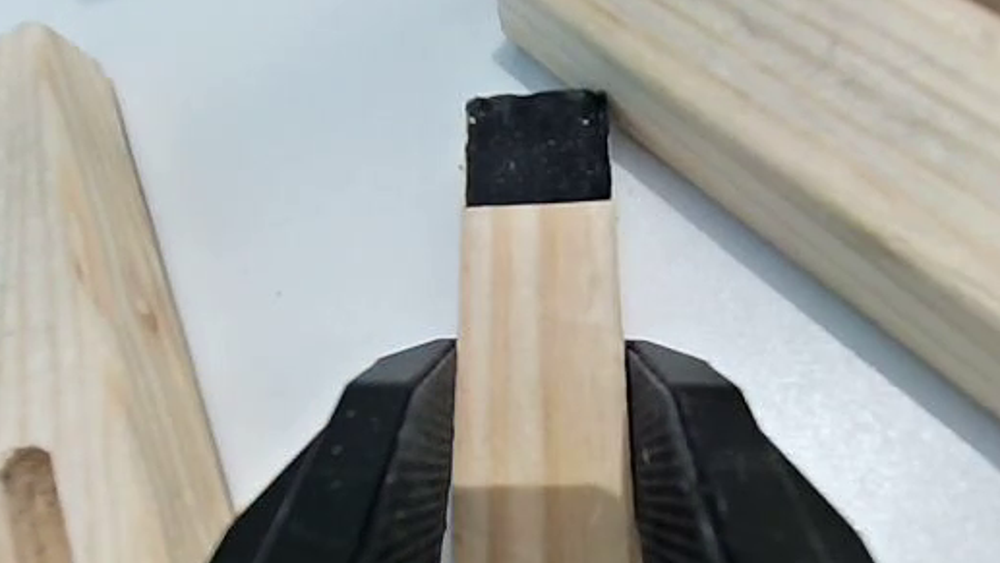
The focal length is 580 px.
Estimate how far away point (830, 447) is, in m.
0.088
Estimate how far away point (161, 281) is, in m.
0.115
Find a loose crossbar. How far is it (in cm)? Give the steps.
Location: (530, 519)
Endpoints: (455, 441), (627, 441)
Size in pixels = 627 - 455 = 172 px
Actual size: about 2.7 cm
Depth = focal length * actual size / size in pixels = 580 * 2.7 / 172 = 9.1 cm
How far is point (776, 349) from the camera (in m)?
0.093
